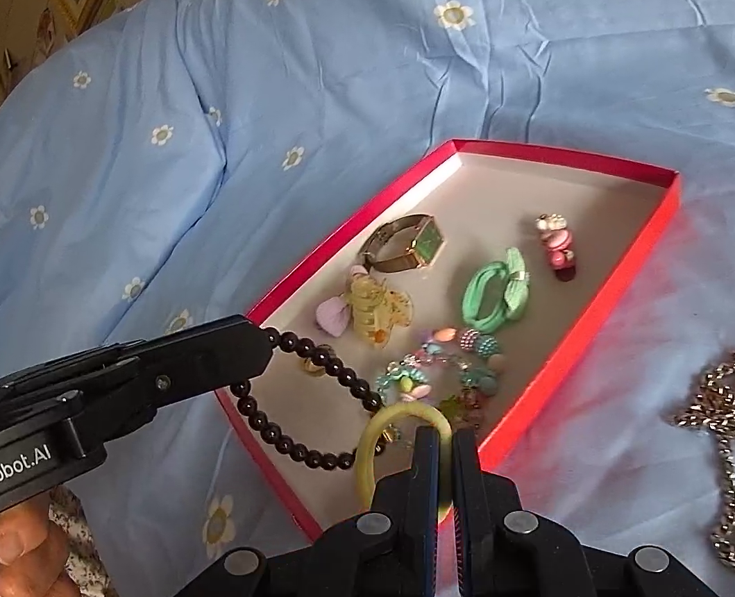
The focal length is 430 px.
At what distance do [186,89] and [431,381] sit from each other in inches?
33.06

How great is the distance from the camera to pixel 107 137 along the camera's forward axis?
2.351ft

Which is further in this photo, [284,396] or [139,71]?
[139,71]

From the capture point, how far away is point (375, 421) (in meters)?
0.13

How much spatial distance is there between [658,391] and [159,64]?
1.00 meters

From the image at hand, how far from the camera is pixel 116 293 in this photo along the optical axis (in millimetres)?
644

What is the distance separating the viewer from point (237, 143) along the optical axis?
0.77 metres

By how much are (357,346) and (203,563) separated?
17.8 centimetres

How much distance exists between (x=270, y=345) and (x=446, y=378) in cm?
10.8

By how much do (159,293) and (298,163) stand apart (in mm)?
291

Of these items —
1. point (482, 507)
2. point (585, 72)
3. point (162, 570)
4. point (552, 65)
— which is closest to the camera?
point (482, 507)

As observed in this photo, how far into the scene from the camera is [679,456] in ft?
0.41

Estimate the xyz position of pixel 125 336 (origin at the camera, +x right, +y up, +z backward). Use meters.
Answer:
(-0.377, -0.050, -0.582)

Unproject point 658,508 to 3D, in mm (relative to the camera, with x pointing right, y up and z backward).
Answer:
(104, -77, -116)

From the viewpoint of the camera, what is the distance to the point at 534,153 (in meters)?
0.30

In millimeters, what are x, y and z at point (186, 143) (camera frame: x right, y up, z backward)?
(-371, 309, -764)

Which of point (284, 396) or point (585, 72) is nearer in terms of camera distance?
point (284, 396)

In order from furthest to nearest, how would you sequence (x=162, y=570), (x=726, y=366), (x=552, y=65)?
(x=552, y=65) > (x=162, y=570) > (x=726, y=366)

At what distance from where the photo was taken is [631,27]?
327 millimetres

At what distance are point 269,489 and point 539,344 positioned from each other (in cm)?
17.2

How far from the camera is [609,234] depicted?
0.23 m

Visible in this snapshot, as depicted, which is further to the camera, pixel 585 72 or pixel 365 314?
pixel 585 72

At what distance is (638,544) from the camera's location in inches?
4.34
